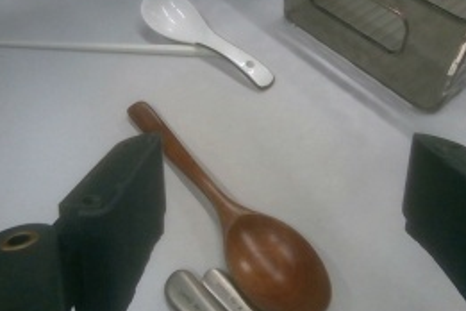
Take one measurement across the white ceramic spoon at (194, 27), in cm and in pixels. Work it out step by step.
Actual size: about 10.8 cm
Edge pixels: (142, 0), (258, 61)
Size in pixels = sqrt((258 - 142)^2 + (61 - 0)^2) = 131 px
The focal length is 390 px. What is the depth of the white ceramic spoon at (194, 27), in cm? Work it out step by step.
Depth = focal length * actual size / size in pixels = 390 * 10.8 / 131 = 32.2 cm
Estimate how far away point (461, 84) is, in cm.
25.5
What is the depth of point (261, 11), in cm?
33.9
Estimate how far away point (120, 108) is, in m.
0.282
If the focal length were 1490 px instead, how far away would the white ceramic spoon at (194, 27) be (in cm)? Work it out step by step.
Depth = focal length * actual size / size in pixels = 1490 * 10.8 / 131 = 122.8 cm
